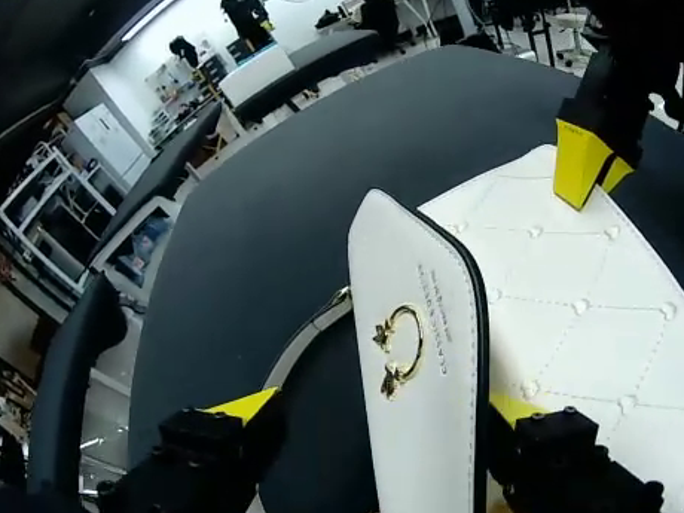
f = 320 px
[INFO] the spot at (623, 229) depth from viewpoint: 10.0 centimeters.
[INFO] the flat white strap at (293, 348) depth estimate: 22.6 centimeters.
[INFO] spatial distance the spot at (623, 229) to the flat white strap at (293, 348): 22.3 centimeters.
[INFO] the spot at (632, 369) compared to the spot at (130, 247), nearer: The spot at (632, 369).
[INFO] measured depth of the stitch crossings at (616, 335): 8.3 centimeters.
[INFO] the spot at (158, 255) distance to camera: 298.2 centimeters.
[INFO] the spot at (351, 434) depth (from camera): 16.5 centimeters.
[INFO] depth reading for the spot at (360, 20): 335.1 centimeters.
